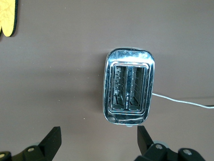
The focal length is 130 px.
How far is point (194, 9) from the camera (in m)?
0.53
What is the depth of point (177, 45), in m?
0.56
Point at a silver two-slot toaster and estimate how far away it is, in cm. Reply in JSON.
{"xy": [129, 88], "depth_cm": 41.0}
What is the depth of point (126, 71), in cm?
40.9
